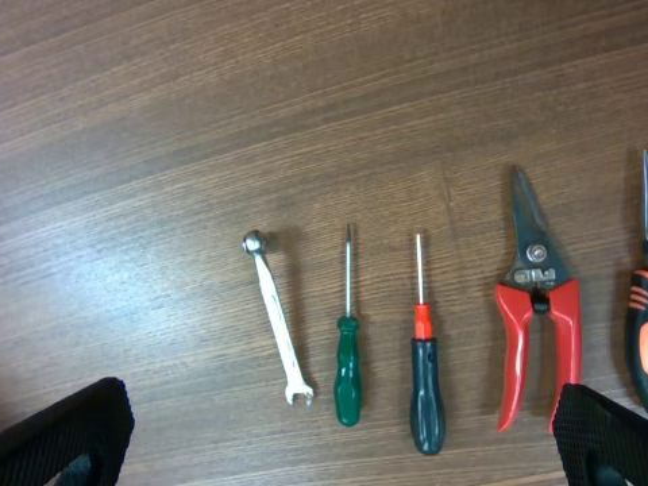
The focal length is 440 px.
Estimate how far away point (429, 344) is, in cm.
28.8
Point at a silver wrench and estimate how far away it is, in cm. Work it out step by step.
Position in the image: (254, 240)
Edges: (253, 231), (299, 392)
Apparent span = √((299 - 253)² + (392 - 231)²) = 167 px
Actual span ≈ 11.9 cm
Distance = focal length × actual span / apparent span = 440 × 11.9 / 167 = 31.4 cm
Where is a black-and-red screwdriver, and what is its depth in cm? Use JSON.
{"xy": [428, 409], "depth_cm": 28.4}
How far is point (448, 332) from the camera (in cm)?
30.1
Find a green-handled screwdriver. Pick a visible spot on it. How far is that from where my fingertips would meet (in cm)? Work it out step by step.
Where the fingertips would meet: at (340, 402), depth ≈ 9.5 cm
Green-handled screwdriver: at (347, 385), depth ≈ 29.4 cm
Ahead = object depth - fingertip depth = 29.4 - 9.5 = 19.9 cm
Right of the fingertips ≈ 0.4 cm
Down from the fingertips ≈ 6.2 cm
Total distance = √(ahead² + right² + down²) = √(19.9² + 0.4² + 6.2²) = 20.8 cm
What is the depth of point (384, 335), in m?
0.31
